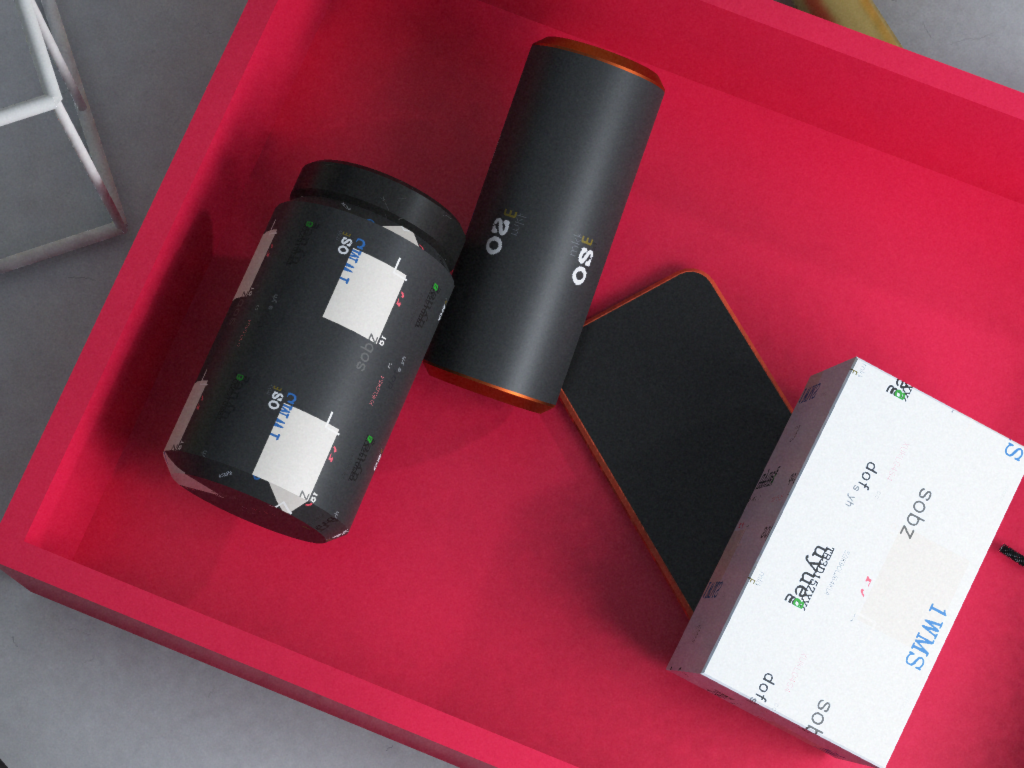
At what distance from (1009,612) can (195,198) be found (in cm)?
34.4

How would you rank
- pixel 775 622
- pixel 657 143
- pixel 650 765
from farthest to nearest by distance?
pixel 657 143
pixel 650 765
pixel 775 622

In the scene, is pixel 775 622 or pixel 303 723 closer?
pixel 775 622

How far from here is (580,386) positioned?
31.68 inches

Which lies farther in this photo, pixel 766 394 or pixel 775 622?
pixel 766 394

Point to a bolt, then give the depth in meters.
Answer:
(1012, 554), 0.791 meters

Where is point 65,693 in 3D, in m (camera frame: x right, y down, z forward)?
(-0.168, 0.116, 0.784)

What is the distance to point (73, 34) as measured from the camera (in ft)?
2.797

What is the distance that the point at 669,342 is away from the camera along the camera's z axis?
809 millimetres

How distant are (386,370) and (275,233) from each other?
6.5 cm

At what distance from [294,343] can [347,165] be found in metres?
0.070

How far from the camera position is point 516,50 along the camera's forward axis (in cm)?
84.9

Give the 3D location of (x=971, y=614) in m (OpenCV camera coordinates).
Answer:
(0.174, 0.088, 0.791)

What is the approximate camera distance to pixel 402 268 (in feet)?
2.413

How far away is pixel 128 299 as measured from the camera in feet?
2.446

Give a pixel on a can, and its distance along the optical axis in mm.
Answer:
(545, 223), 759 mm

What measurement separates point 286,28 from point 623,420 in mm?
199

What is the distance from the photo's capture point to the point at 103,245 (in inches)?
32.66

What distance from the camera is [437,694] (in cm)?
78.2
